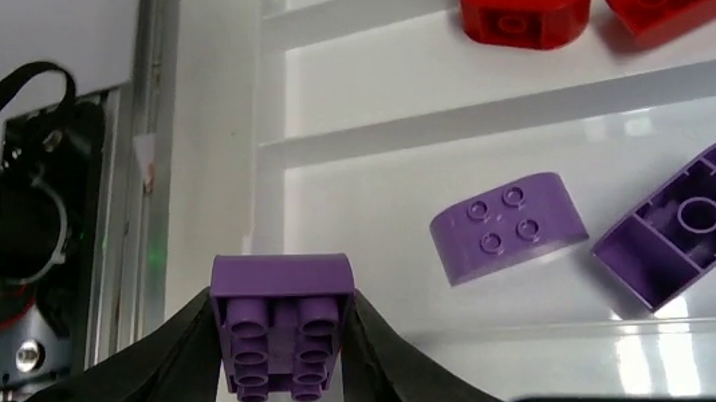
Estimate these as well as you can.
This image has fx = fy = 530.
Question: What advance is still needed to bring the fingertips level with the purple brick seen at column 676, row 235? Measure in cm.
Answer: 4.0

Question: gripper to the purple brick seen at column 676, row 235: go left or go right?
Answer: right

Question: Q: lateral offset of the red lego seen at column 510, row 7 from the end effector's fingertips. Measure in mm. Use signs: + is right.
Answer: 100

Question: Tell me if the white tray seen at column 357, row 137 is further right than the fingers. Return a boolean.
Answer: True

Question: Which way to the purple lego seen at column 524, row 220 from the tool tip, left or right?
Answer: right

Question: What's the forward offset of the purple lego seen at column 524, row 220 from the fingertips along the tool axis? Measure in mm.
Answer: 67

